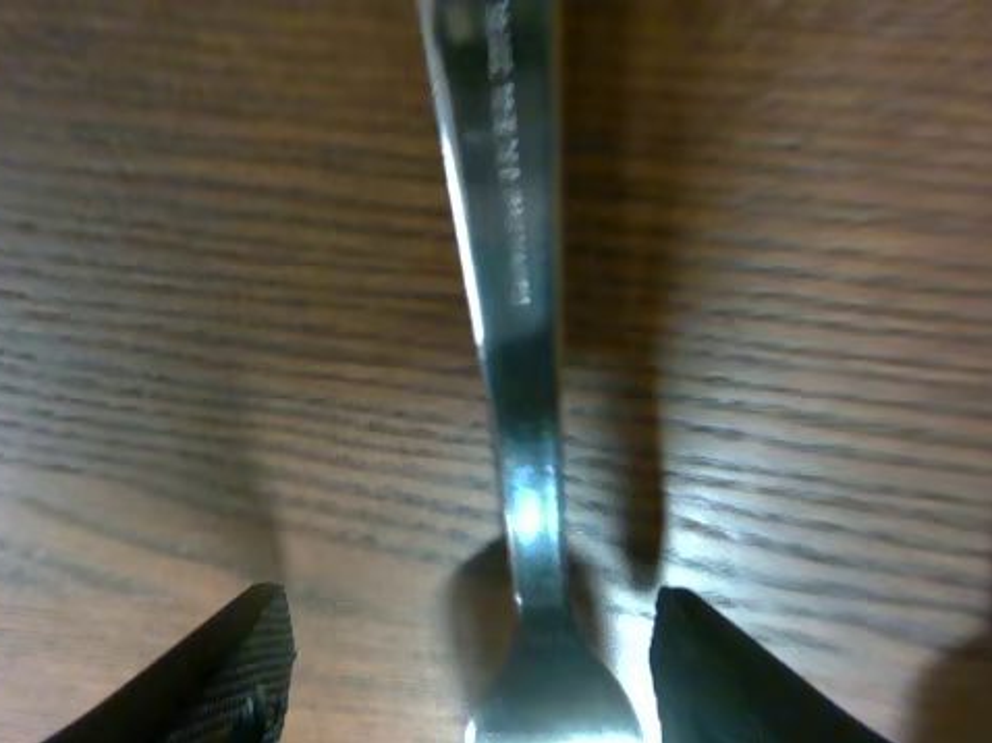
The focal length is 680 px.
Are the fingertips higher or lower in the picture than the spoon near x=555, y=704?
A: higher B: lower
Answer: A
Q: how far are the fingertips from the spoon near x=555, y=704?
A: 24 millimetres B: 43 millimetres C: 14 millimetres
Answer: A
